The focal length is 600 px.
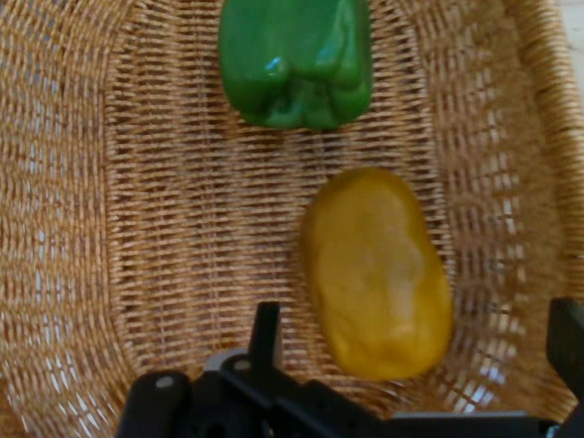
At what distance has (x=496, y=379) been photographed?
0.27 metres

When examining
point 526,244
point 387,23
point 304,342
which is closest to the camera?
point 526,244

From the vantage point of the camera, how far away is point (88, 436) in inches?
10.80

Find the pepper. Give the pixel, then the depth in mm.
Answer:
(294,51), 256 mm

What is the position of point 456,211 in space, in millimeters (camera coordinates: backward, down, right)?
(-298, -4, 82)

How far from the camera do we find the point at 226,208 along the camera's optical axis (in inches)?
12.28

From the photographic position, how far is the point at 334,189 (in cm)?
26.1

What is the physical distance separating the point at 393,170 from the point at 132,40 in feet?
0.53

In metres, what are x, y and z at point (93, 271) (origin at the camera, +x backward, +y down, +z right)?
(-0.306, 0.026, -0.100)

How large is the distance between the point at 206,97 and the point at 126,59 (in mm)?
49

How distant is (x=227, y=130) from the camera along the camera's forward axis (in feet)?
1.06

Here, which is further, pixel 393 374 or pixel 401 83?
pixel 401 83

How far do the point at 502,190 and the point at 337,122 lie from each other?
0.09 meters

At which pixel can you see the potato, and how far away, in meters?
[379,273], 0.242 meters

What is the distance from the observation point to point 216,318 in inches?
11.82

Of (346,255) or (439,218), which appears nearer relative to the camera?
(346,255)

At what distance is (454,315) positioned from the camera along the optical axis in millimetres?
287

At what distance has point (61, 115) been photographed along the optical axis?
1.043 ft

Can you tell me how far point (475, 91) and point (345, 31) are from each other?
0.278 feet
